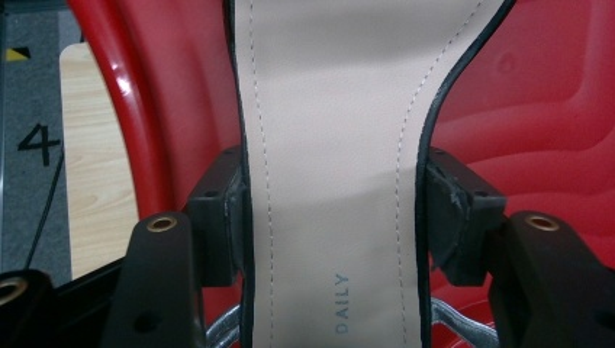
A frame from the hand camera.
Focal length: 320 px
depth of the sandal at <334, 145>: 8 cm.
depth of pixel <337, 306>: 9 cm.
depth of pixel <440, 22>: 8 cm.
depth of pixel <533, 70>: 11 cm.
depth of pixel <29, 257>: 102 cm.
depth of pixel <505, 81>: 11 cm.
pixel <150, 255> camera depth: 6 cm.
